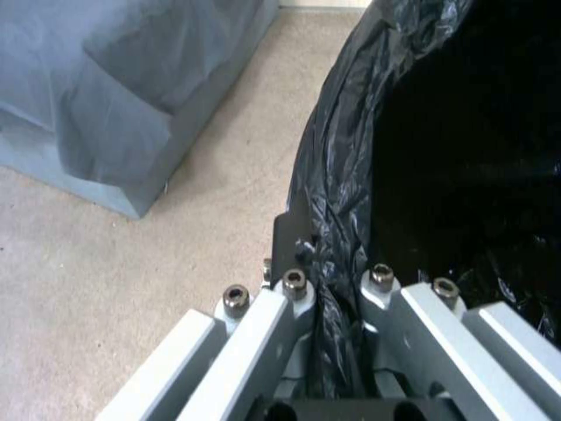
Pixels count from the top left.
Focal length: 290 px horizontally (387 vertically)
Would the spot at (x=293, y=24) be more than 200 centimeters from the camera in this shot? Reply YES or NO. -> NO
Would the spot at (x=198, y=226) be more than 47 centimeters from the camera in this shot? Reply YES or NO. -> YES
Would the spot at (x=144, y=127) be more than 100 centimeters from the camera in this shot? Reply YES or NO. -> NO
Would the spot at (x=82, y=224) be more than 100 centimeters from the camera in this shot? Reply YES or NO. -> NO
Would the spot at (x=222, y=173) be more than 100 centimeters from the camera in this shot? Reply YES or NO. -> NO
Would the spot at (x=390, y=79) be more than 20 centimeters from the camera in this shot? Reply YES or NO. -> NO
